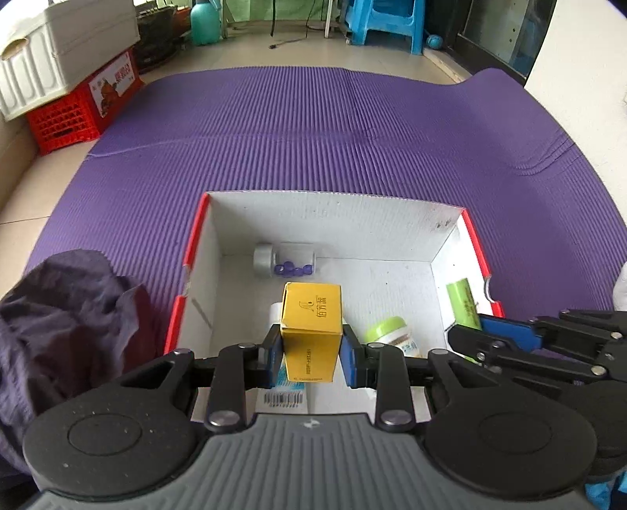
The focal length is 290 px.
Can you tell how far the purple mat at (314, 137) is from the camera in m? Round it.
0.52

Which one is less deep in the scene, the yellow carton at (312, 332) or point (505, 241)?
yellow carton at (312, 332)

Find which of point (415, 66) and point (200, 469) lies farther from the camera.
point (415, 66)

